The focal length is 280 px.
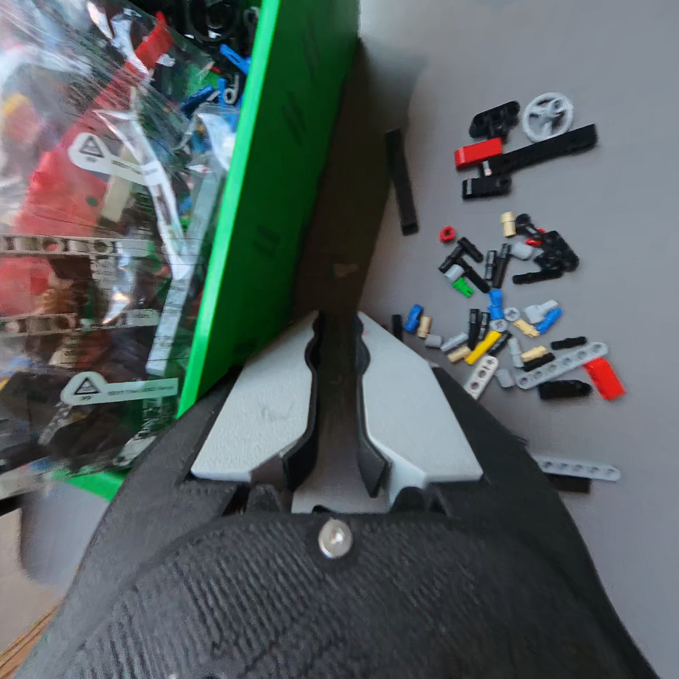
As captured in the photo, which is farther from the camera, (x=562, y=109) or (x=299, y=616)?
(x=562, y=109)

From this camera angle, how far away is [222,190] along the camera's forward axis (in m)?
0.130

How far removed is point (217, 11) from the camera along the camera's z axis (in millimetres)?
150

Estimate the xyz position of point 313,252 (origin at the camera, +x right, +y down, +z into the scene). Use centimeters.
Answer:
(-1.6, -5.3, 17.5)

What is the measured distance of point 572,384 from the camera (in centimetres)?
15.4

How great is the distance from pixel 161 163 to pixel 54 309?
73 millimetres

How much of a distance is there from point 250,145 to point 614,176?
0.183 m

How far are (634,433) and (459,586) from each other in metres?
0.184

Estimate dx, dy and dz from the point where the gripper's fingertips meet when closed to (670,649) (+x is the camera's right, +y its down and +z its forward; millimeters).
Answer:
(192, 195, 13)

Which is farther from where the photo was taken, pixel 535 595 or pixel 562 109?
pixel 562 109

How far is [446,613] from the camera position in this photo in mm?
42

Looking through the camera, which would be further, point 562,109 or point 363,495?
point 363,495

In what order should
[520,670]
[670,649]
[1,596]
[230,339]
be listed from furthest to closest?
[1,596], [670,649], [230,339], [520,670]

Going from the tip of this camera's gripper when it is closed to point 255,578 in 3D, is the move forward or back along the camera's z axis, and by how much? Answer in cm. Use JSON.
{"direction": "back", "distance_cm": 10.7}

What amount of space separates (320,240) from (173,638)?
0.168 meters

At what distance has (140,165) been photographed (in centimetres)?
11.8

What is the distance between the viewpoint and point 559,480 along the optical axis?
16.1 cm

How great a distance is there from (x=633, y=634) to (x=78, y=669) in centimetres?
27.8

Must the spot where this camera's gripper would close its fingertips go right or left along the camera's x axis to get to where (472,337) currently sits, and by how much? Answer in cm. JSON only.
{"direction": "right", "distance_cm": 7.5}

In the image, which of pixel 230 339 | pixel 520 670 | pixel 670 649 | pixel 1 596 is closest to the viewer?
pixel 520 670

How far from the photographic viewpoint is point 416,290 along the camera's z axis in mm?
168

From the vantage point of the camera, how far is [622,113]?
144mm

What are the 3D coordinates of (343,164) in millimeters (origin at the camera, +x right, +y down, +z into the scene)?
(2, -103, 167)

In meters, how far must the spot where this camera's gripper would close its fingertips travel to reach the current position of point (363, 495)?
0.122

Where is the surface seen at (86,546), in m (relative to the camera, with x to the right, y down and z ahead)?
(-0.195, 0.160, 0.220)

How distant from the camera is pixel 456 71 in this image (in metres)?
0.154
